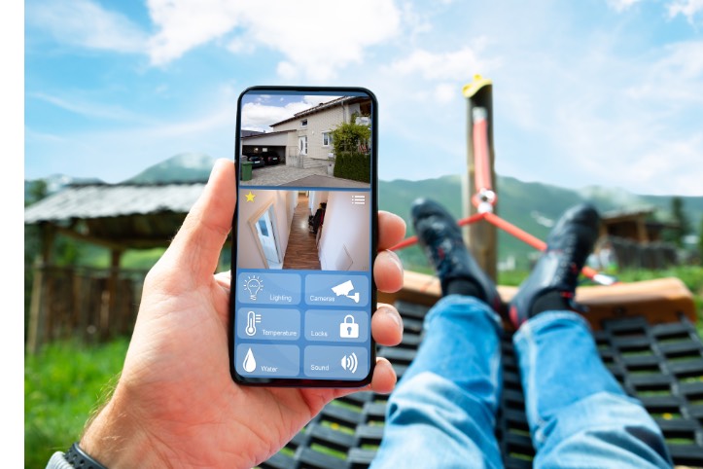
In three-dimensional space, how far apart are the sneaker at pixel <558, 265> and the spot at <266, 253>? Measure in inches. The distance is about 31 in.
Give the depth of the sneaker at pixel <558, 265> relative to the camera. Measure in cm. Roughly 146 cm.
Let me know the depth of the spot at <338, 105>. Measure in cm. 83 cm, roughly.
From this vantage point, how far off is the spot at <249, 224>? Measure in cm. 83 cm.
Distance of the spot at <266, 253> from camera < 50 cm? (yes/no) No.
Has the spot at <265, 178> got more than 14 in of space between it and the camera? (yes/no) Yes.
